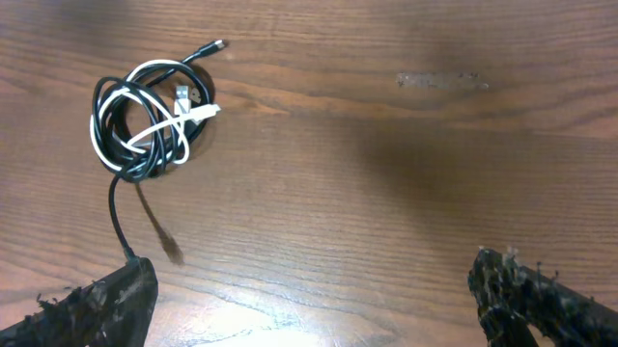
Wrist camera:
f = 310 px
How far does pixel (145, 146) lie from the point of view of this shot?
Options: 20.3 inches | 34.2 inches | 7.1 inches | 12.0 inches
12.0 inches
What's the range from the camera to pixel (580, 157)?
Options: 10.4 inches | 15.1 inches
10.4 inches
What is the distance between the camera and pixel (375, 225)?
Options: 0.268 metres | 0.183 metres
0.268 metres
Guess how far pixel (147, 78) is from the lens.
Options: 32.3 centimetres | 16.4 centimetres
32.3 centimetres
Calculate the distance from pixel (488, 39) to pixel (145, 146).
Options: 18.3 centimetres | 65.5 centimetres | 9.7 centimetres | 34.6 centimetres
34.6 centimetres
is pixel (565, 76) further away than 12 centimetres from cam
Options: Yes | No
Yes
